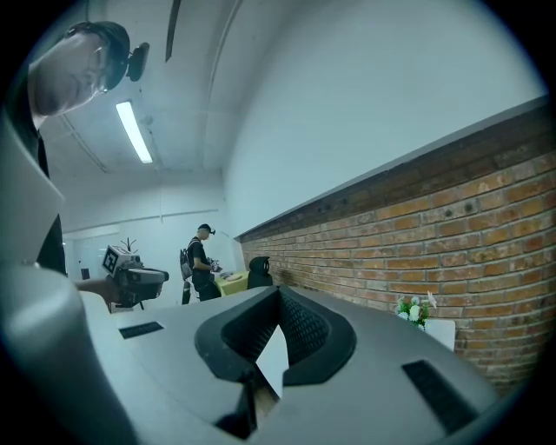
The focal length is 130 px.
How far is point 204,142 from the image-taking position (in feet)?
6.39

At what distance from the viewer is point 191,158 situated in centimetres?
226.9

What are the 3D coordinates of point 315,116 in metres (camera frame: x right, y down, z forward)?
(0.193, -0.557, 0.567)

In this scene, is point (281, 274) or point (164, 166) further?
point (164, 166)

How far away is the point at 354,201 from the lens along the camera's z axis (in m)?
0.63

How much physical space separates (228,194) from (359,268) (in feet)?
8.13

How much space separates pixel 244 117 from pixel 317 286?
2.05 metres

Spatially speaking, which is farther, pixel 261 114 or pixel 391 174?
pixel 261 114

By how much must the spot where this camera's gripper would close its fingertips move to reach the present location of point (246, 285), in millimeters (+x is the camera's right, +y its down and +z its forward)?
(-460, 856, 1629)

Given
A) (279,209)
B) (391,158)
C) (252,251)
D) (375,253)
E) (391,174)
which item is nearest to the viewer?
(391,158)

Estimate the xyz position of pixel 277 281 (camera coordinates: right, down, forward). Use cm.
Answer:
(-1.7, 70.2, 147.2)

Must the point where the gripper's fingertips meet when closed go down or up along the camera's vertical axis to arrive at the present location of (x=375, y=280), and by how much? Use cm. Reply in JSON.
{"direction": "down", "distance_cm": 24.5}

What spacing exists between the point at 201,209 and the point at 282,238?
219.3 centimetres

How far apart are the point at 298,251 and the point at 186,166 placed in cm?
302.3

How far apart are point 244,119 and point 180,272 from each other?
9.271 ft

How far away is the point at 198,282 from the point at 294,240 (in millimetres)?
1507

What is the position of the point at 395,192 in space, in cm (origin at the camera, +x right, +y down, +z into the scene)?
(49.8, -12.5, 44.5)

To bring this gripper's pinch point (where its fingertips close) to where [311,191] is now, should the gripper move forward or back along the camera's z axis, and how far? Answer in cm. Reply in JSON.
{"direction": "forward", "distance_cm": 58.3}

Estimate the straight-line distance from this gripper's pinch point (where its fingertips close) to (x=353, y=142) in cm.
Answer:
59.2

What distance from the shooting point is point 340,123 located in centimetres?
47.2

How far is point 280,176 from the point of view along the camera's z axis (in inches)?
36.15

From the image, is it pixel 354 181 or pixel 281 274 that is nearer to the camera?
pixel 354 181

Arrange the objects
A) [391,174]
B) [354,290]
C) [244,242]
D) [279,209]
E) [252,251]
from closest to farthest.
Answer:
[391,174] → [354,290] → [279,209] → [252,251] → [244,242]

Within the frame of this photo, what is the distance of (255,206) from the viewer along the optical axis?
137.3 centimetres

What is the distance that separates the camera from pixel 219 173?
2.90 meters

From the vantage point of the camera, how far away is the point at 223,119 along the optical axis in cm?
159.0

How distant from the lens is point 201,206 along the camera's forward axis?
2.59 m
